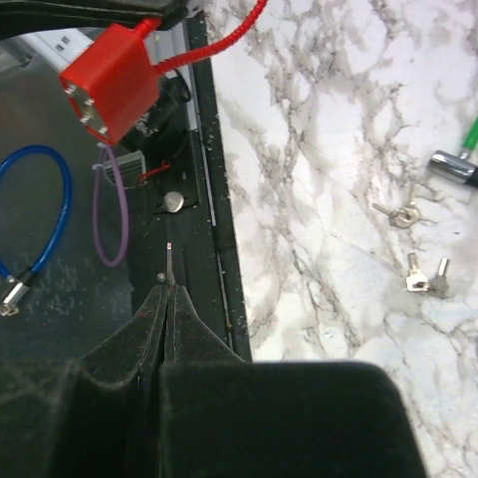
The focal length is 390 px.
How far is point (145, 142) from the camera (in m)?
0.453
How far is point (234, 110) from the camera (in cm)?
52.7
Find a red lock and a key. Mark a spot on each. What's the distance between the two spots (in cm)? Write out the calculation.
Red lock: at (110, 84), depth ~ 13.8 cm
Key: at (417, 283), depth ~ 40.3 cm
Gap in the image plane ~ 28.5 cm
Depth gap = 40.3 - 13.8 = 26.5 cm
Total distance = sqrt(gap in the image plane**2 + depth gap**2) = sqrt(28.5**2 + 26.5**2) = 38.9 cm
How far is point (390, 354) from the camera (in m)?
0.402
